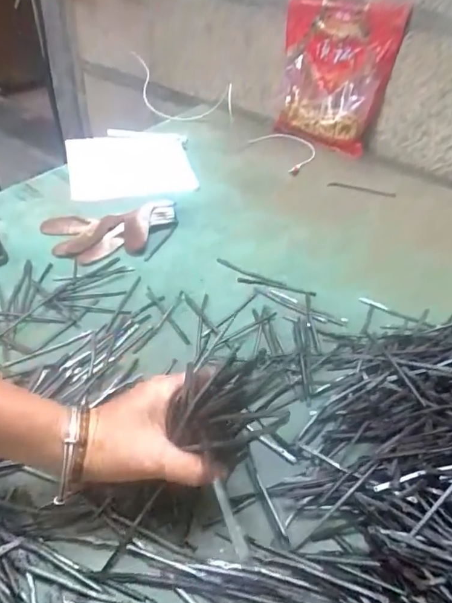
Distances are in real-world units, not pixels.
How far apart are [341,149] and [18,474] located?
29.98 inches

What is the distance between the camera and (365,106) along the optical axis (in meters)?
0.790

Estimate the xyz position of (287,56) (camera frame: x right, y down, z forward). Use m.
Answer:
(0.116, -0.464, 0.824)

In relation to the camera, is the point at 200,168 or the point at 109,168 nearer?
the point at 200,168

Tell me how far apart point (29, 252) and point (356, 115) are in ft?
2.010

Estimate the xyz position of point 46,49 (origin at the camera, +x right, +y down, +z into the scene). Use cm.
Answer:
(-49.4, -69.2, 118.1)

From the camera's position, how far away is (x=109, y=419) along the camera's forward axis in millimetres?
291

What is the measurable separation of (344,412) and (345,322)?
13.5 centimetres

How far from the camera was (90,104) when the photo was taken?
1.284 meters

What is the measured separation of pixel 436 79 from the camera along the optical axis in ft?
2.367

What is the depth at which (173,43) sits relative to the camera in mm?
973

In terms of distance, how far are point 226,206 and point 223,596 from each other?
19.89 inches

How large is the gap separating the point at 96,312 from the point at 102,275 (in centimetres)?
6.5

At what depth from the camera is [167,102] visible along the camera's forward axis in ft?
3.545

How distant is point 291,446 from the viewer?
38.0 centimetres

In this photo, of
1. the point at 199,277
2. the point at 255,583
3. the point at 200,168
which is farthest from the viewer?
the point at 200,168

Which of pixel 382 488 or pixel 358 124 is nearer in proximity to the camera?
pixel 382 488

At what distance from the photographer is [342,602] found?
29.2 centimetres

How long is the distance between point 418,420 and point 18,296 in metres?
0.440

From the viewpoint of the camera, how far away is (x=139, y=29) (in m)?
0.978

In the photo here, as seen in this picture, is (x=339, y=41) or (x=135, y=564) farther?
(x=339, y=41)

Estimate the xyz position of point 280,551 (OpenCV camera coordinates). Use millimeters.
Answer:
(40, 185, 318)

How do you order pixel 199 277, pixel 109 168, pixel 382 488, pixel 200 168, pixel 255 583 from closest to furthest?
1. pixel 255 583
2. pixel 382 488
3. pixel 199 277
4. pixel 200 168
5. pixel 109 168
